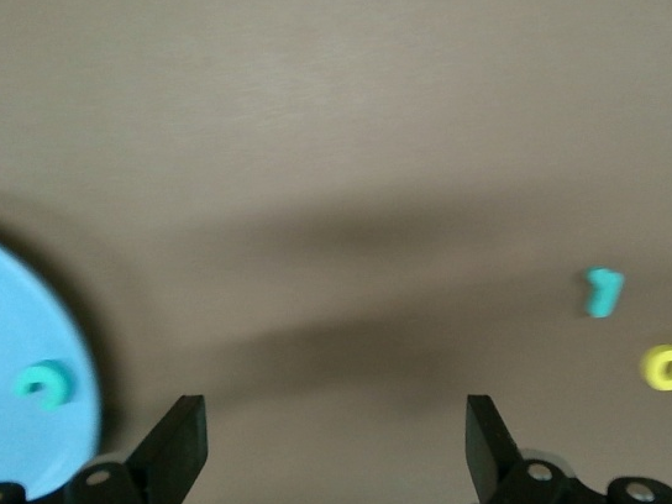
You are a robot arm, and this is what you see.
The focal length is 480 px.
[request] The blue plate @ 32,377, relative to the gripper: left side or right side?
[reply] From what I can see, left.
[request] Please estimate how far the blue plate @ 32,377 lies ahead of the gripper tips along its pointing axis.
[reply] Estimated 7.3 cm.
